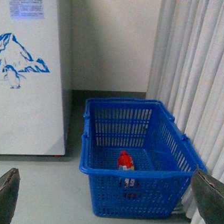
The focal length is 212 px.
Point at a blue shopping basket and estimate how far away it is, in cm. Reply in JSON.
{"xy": [139, 191], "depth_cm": 63.6}
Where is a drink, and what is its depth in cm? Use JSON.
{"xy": [126, 161], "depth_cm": 86.4}
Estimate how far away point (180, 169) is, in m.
0.67
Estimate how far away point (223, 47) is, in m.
0.49
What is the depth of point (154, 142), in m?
0.91
